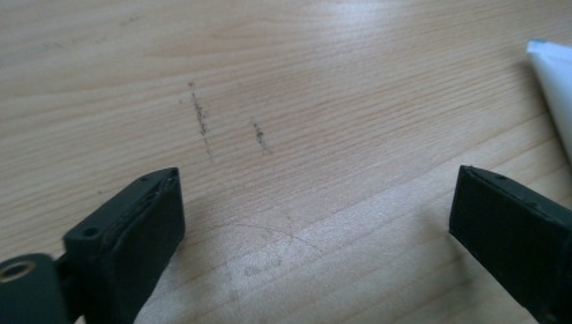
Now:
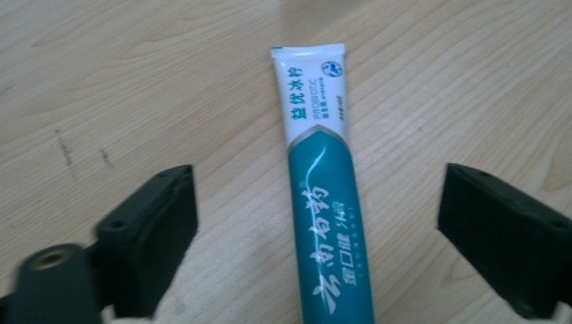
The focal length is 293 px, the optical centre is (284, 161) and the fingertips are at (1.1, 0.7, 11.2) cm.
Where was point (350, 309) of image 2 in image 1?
out of view
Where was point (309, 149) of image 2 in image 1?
out of view
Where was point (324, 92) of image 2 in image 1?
out of view
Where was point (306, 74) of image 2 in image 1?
out of view
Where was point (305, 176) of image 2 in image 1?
out of view
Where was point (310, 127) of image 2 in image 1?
out of view
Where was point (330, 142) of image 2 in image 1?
out of view
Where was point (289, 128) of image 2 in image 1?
out of view
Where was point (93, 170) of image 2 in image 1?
[239, 151]
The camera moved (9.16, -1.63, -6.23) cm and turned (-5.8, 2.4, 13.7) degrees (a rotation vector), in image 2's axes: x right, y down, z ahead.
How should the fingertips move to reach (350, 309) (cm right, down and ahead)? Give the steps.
In image 1: out of view, so can't triangulate
Depth by eye: about 11.9 cm
Right of the camera = (x - centre x) * depth / focal length = (350 - 284) * 11.9 / 293 = 2.7 cm
Down from the camera = (y - centre y) * depth / focal length = (309 - 161) * 11.9 / 293 = 6.0 cm
From the fingertips = (right, down, depth) - fingertips = (2.7, 6.0, 11.9) - (1.1, 0.7, 11.2) = (1.6, 5.3, 0.7) cm
If I closed now, would that point be between the fingertips? no
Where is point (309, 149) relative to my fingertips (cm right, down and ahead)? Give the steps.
In image 1: out of view, so can't triangulate
Depth by eye: about 14.7 cm
Right of the camera = (x - centre x) * depth / focal length = (309 - 284) * 14.7 / 293 = 1.3 cm
Down from the camera = (y - centre y) * depth / focal length = (149 - 161) * 14.7 / 293 = -0.6 cm
From the fingertips = (right, down, depth) - fingertips = (1.3, -0.6, 14.7) - (1.1, 0.7, 11.2) = (0.2, -1.3, 3.5) cm
If I closed now, would that point be between the fingertips? no
